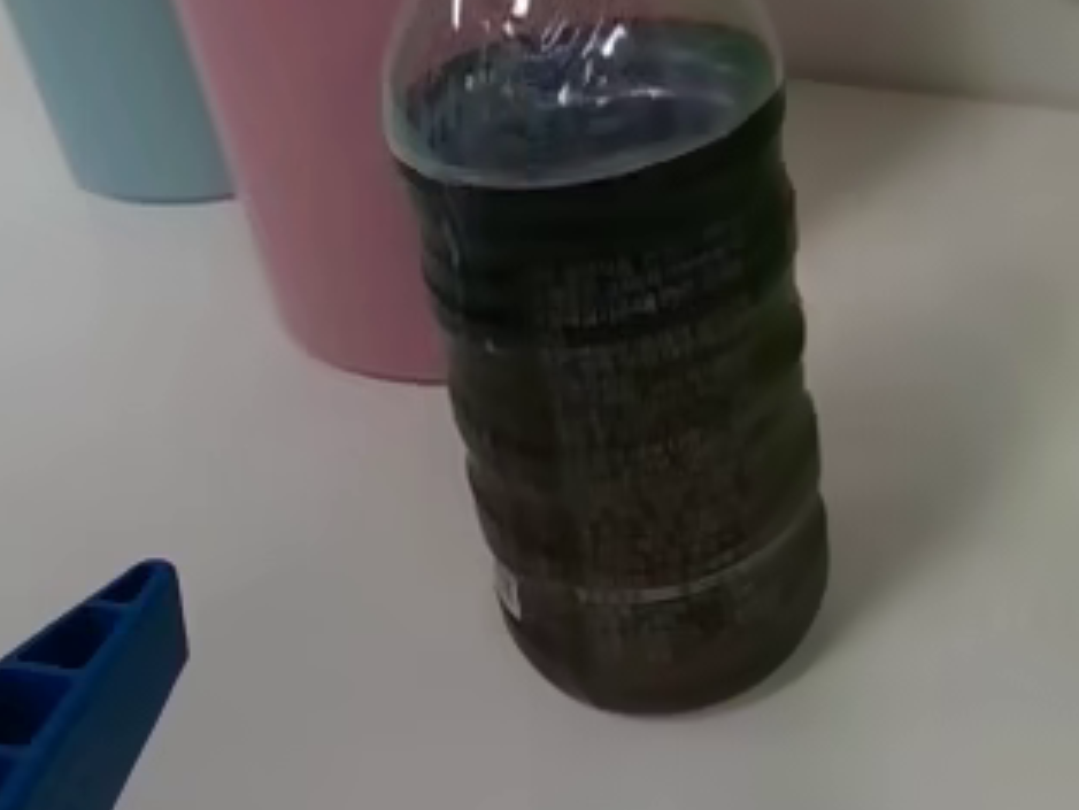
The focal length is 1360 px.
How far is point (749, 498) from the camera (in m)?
0.246
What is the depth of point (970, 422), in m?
0.330
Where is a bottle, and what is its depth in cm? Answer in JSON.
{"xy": [587, 129], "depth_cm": 20.9}
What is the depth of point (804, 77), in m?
0.526
